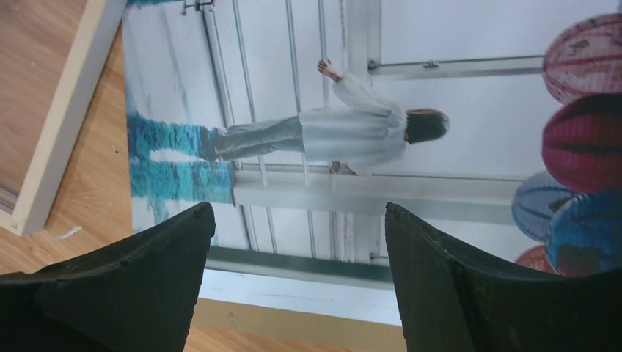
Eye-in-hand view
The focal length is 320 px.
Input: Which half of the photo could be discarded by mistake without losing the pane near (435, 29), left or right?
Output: left
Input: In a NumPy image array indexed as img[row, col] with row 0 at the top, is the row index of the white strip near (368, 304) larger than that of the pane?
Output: yes
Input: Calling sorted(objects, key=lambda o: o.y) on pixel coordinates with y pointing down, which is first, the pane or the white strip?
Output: the pane
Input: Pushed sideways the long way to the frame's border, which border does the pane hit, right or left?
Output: left
